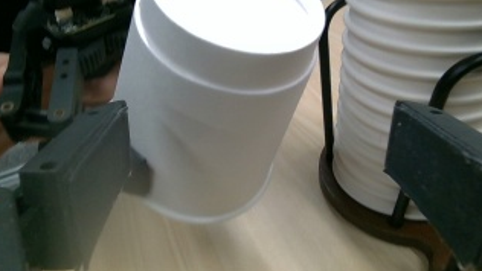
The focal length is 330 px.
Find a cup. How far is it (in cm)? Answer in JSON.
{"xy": [218, 63], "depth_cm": 9.0}
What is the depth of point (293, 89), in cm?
10.6
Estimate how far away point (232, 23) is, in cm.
10.4
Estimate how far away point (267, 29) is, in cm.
10.5
